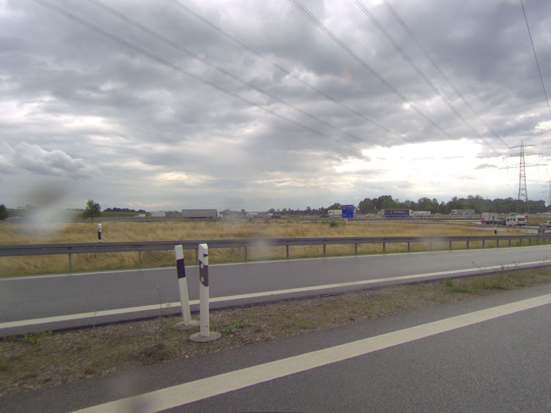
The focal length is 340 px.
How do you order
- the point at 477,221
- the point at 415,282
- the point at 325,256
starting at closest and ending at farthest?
the point at 415,282 < the point at 325,256 < the point at 477,221

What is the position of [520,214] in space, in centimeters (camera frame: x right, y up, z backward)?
(5249, -163, -7332)

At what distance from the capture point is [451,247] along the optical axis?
1877 cm

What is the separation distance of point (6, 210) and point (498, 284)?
9891 centimetres

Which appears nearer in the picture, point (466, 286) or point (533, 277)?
point (466, 286)

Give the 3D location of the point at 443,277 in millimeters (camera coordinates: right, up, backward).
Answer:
(3817, -1566, -7756)

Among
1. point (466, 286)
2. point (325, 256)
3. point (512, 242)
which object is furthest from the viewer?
point (512, 242)

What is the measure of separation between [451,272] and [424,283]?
1945 mm

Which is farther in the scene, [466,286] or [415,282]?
[415,282]

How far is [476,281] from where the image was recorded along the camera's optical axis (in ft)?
24.4

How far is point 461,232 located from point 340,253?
11.2m

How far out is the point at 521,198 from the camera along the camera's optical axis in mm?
73539

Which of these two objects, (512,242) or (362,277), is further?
(512,242)

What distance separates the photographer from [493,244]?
21.5m

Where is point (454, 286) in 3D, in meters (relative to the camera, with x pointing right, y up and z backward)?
(3.70, -1.59, -7.06)

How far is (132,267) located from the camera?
10.1 meters

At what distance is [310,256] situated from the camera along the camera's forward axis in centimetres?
1343

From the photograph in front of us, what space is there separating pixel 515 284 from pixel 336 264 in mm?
4696

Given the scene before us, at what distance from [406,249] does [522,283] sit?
9.70 m

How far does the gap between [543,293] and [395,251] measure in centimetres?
984

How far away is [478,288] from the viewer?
6876mm

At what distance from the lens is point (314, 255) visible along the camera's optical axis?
13.7 meters

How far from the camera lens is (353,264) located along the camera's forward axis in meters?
10.6
